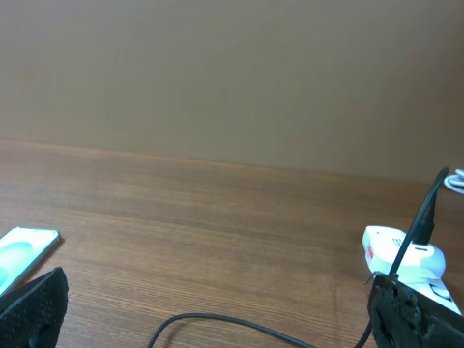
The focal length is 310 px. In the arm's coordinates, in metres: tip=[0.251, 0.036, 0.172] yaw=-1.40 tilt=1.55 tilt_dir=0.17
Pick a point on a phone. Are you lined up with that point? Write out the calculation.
Phone: at (0, 267)
Where the gripper would land, going straight down: below the picture
Gap right in the picture ~ -0.234 m
Gap up in the picture ~ 0.194 m
Picture right, in the arm's axes = (cos(yaw), sin(yaw)) = (cos(-1.40), sin(-1.40)) = (0.170, -0.985)
Picture up, in the arm's axes = (-sin(yaw), cos(yaw)) = (0.985, 0.170)
Move = gap right * picture right + gap up * picture up = -0.234 * (0.170, -0.985) + 0.194 * (0.985, 0.170) = (0.151, 0.263) m
Target = tip + move = (0.251, 0.036) + (0.151, 0.263) = (0.402, 0.299) m
Length of the move = sqrt(0.151**2 + 0.263**2) = 0.303 m
Lined up (within 0.02 m)? 0.303 >= 0.02, so no
